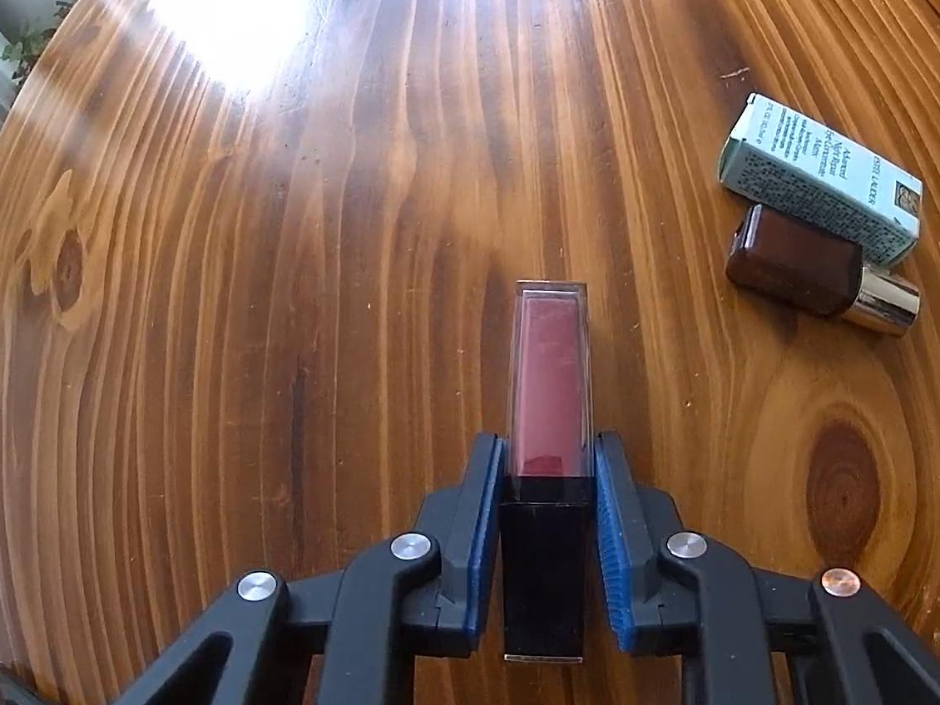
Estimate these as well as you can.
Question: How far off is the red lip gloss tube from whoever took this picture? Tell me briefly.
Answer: Roughly 10.0cm from the viewpoint.

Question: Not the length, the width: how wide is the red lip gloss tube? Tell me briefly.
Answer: Probably around 1.7cm.

